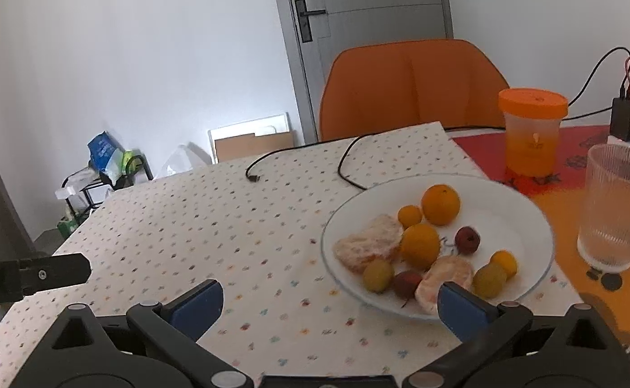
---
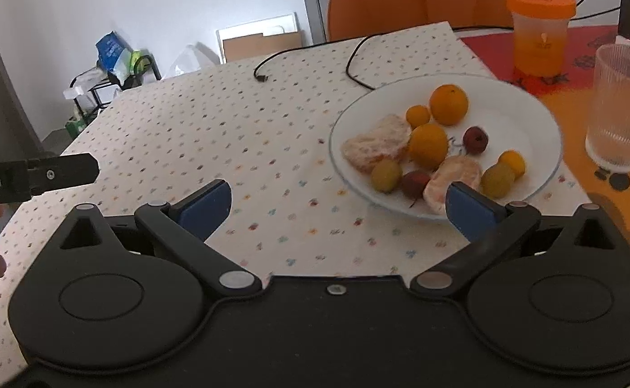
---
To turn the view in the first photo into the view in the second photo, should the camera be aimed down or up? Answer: down
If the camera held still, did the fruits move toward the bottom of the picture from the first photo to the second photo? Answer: no
